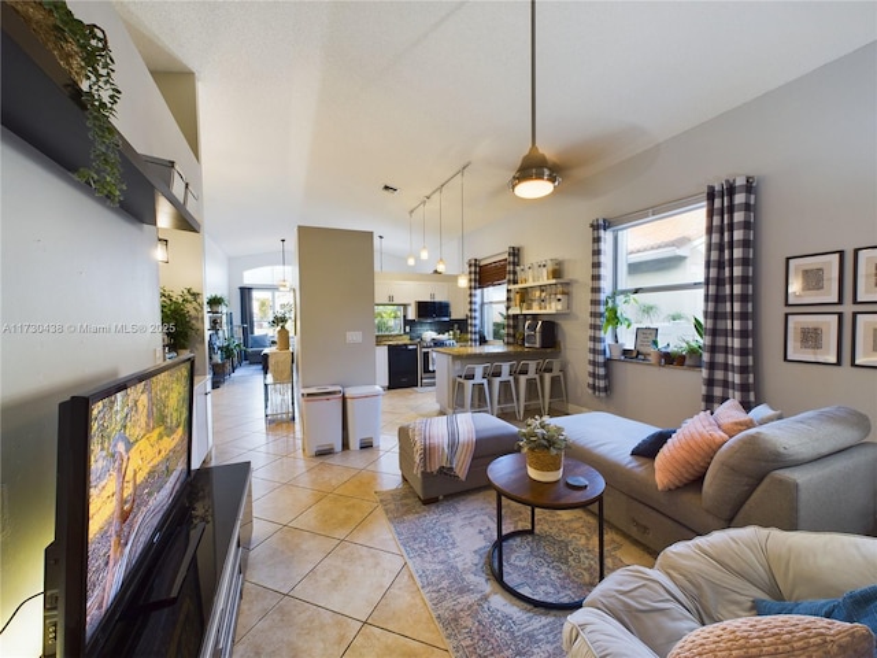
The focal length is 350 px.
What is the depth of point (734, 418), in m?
1.840
